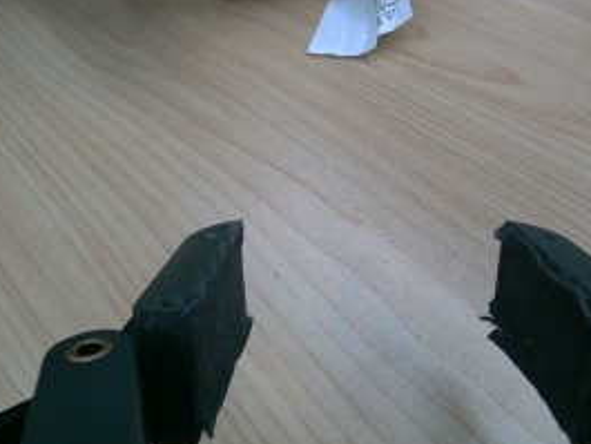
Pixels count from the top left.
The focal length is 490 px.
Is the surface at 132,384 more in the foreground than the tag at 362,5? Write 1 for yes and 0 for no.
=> 1
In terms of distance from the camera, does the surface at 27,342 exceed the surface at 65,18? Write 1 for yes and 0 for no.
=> 0
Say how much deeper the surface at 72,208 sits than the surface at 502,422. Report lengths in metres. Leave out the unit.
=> 0.069
